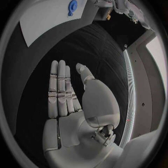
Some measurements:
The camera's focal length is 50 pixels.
The actual distance between the point at (88, 50) and the point at (107, 59) is close to 0.51 m.
Of the point at (121, 79) and the point at (68, 49), the more remote from the camera is the point at (121, 79).
The picture puts the point at (88, 50) at a depth of 0.83 m.
